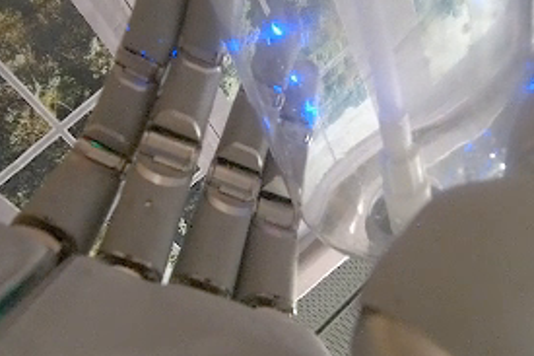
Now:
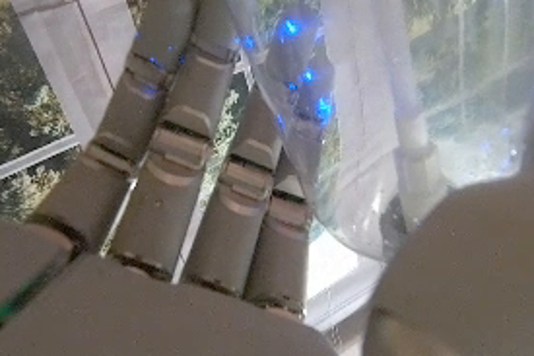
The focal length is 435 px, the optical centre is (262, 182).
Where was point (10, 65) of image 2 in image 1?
[66, 28]
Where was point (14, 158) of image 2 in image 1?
[87, 98]
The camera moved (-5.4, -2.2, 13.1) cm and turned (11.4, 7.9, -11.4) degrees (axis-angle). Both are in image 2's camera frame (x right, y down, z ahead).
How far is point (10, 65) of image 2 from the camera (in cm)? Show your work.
Same point in image 1: (66, 28)
Lens distortion: small, but non-square pixels can throw off triangulation
Estimated depth ≈ 42.5 cm
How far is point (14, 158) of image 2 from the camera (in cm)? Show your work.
Same point in image 1: (87, 98)
Lens distortion: small, but non-square pixels can throw off triangulation
Estimated depth ≈ 45.7 cm
